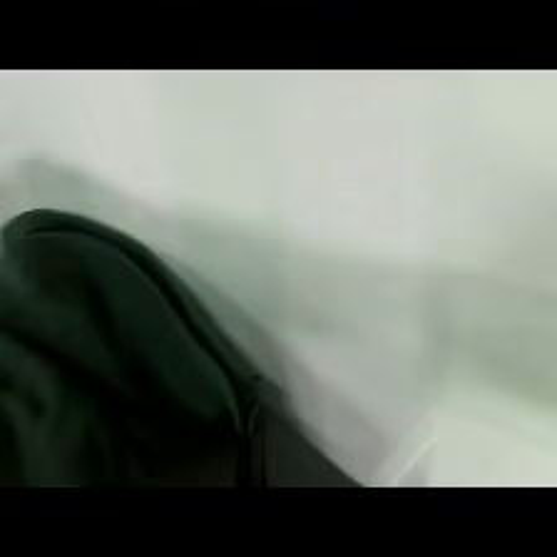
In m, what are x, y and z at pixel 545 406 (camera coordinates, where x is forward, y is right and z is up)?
(0.135, 0.072, -0.023)

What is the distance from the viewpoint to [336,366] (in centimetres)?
17.2

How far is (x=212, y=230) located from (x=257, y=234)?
0.059ft

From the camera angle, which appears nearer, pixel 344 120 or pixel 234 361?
pixel 344 120

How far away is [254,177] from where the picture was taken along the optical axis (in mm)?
161

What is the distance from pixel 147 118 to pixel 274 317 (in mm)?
74

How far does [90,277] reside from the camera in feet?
0.689

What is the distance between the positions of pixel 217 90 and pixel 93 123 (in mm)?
59

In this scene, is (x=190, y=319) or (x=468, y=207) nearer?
(x=468, y=207)

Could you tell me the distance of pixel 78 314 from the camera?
216 millimetres

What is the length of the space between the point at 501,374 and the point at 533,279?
2.7 centimetres

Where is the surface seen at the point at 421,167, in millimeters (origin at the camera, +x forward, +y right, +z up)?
(130, 41, 32)

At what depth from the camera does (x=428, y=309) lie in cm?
14.4

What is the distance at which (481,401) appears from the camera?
0.475ft

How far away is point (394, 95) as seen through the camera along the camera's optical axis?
0.415 feet

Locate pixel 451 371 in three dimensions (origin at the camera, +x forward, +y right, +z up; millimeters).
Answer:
(148, 54, -16)

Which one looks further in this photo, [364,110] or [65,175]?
[65,175]

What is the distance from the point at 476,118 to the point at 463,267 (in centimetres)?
3.4

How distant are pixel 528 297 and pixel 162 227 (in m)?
0.117

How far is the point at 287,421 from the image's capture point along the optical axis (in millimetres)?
199

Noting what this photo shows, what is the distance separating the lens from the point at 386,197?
0.453ft
